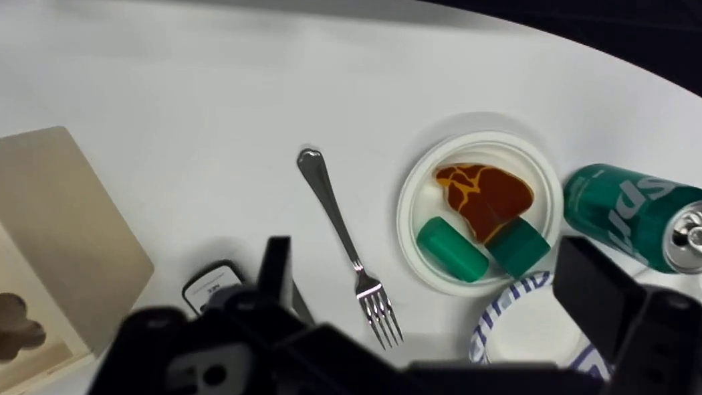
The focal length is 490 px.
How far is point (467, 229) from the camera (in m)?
0.448
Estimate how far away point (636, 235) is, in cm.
37.0
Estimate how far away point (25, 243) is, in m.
0.273
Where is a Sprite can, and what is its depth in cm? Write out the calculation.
Pixel: (627, 211)
Edges: (636, 259), (657, 177)
Size in the image = sqrt((657 - 636)^2 + (259 - 177)^2) = 85 px
Actual size: about 6.5 cm
Depth = focal length * actual size / size in the image = 490 * 6.5 / 85 = 37.5 cm
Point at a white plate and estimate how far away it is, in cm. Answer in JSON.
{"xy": [409, 224], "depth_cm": 43.0}
